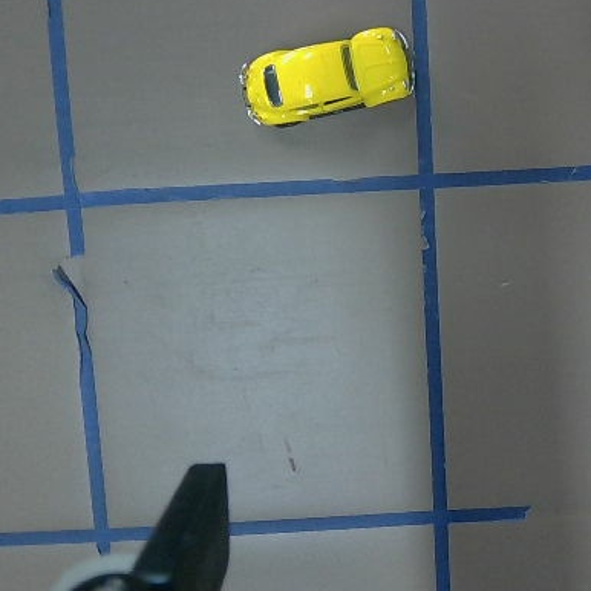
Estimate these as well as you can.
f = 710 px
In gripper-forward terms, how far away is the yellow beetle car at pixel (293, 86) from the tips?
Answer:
30.1 centimetres.
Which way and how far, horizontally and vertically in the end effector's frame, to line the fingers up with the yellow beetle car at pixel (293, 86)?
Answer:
Left: 7.0 centimetres, up: 11.5 centimetres.
